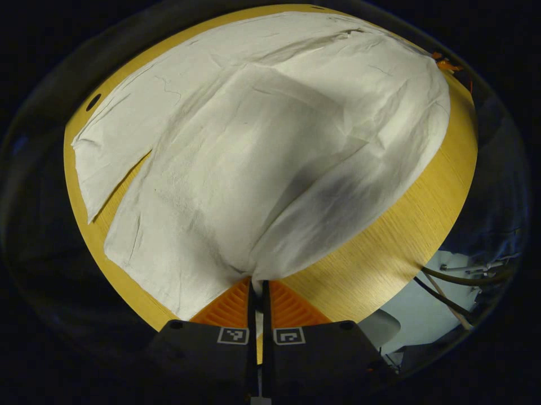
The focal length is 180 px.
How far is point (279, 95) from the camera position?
13.4cm

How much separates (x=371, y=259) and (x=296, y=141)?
0.396ft

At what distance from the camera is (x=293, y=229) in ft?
0.418

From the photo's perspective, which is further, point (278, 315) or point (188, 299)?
point (188, 299)

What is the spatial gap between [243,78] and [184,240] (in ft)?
0.595

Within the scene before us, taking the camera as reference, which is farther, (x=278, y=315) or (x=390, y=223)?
(x=390, y=223)

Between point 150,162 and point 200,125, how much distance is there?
63 millimetres

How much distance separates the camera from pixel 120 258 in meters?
0.141

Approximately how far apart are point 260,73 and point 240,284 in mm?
214

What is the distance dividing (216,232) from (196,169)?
0.060 meters

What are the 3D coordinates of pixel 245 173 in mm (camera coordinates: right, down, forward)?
(-19, -25, 134)

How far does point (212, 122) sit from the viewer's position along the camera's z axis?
13.7 cm

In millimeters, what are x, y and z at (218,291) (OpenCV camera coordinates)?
(-43, 87, 133)

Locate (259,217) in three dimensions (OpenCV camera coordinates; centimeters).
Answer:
(-0.8, 1.3, 13.3)

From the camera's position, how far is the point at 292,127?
13.1 centimetres

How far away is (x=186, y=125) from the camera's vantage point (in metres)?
0.138

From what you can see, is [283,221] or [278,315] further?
[283,221]

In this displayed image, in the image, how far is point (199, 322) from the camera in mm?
70

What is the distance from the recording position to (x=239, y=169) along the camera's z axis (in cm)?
13.5

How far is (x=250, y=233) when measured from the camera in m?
0.133
